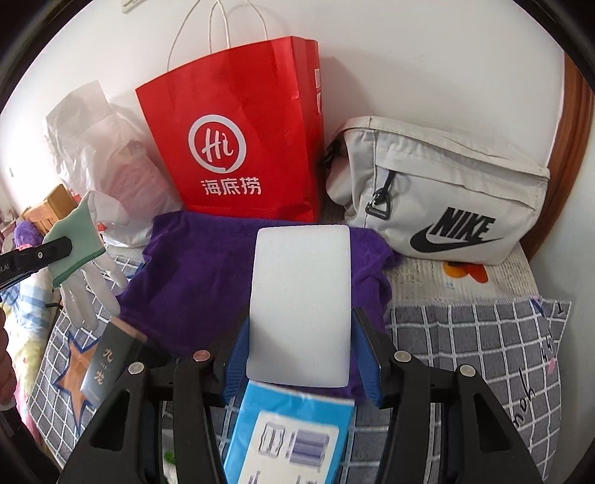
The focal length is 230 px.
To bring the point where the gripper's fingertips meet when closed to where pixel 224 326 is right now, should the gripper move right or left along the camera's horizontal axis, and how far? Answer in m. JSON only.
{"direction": "left", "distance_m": 0.097}

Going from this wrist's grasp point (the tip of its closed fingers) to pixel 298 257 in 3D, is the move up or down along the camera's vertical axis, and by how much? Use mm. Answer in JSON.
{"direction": "up", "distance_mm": 35}

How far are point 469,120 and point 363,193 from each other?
0.244m

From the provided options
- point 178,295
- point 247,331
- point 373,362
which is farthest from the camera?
point 178,295

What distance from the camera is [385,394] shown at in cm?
6.0

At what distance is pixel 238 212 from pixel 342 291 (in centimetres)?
27.0

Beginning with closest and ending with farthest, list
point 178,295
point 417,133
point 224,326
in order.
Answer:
1. point 417,133
2. point 224,326
3. point 178,295

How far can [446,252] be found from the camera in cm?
27.1

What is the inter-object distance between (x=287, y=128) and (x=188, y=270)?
0.247 m

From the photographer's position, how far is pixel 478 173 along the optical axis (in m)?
0.207

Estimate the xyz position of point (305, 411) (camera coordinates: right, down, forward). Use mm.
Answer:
(2, 121, 147)

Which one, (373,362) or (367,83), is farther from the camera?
(367,83)

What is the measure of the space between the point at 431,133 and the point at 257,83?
20.1cm

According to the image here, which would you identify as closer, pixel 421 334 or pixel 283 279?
pixel 283 279

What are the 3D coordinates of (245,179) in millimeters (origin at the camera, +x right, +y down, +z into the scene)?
(-76, -99, 288)

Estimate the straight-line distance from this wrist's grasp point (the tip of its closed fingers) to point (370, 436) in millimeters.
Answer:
162

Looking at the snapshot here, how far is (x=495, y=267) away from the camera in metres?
0.281

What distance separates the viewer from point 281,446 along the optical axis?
0.128 metres

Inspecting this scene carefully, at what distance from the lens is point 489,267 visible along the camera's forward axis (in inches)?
11.11

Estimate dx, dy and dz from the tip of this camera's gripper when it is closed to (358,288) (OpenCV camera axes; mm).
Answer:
(62, 3, 122)

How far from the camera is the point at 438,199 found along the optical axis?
0.233 meters

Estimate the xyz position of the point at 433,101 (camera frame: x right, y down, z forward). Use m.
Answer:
(0.204, -0.236, 0.253)

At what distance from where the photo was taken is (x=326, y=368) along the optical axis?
0.313 ft

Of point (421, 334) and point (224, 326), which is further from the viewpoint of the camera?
point (224, 326)

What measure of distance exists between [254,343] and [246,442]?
0.359 ft

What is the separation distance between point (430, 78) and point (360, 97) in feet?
0.393

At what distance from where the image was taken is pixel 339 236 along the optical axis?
4.51 inches
